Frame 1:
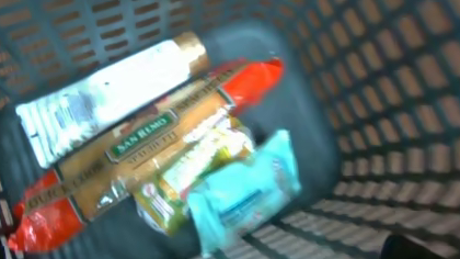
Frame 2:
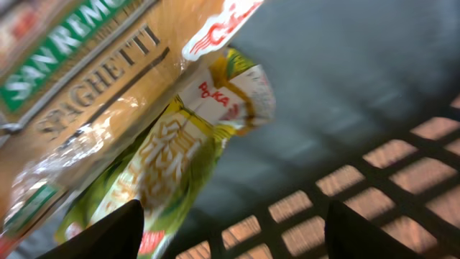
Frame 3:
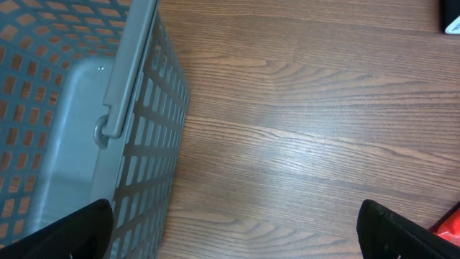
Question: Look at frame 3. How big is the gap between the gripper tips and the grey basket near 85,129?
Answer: 43.5 centimeters

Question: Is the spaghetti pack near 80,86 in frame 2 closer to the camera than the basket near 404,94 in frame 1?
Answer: yep

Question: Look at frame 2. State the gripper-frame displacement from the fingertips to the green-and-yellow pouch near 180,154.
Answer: left 1.9 centimeters, up 2.1 centimeters, forward 1.1 centimeters

